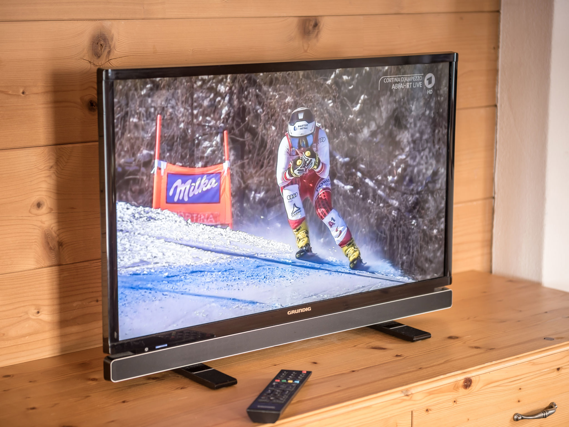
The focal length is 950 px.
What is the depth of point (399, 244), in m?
1.740
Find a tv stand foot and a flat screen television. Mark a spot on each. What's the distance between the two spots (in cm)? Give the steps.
Tv stand foot: pixel (206, 375), depth ≈ 154.3 cm
Flat screen television: pixel (271, 203), depth ≈ 160.0 cm
Offset in the image plane ≈ 30.0 cm
Depth offset = 160.0 - 154.3 = 5.7 cm
Total distance = √(offset in the image plane² + depth offset²) = √(30.0² + 5.7²) = 30.5 cm
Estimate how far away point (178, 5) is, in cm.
164.1
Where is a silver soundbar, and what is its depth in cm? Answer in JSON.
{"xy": [272, 336], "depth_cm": 161.6}
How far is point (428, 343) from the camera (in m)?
1.689
